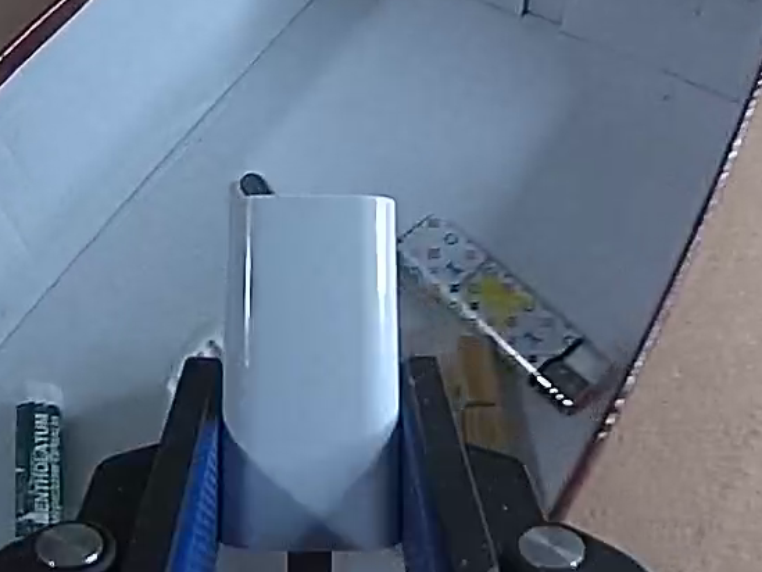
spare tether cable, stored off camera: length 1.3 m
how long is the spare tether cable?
The spare tether cable is 1.3 m long.
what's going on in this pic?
A gripper is holding a glossy white block over a pale surface with a few small items scattered around.
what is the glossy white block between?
the two gripper jaws
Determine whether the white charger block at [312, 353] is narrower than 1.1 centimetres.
no
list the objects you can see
A glossy white block, a dark green Mentholatum tube, a patterned item with a yellow patch, a yellowish-brown item, and black gripper jaws with blue pads.
